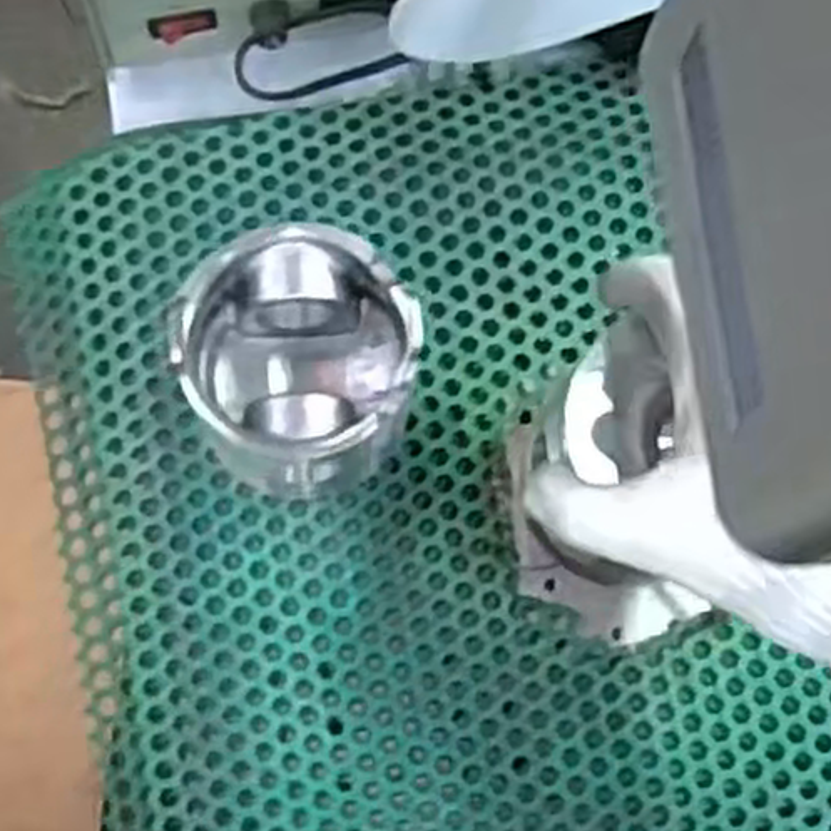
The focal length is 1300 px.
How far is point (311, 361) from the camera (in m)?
0.480
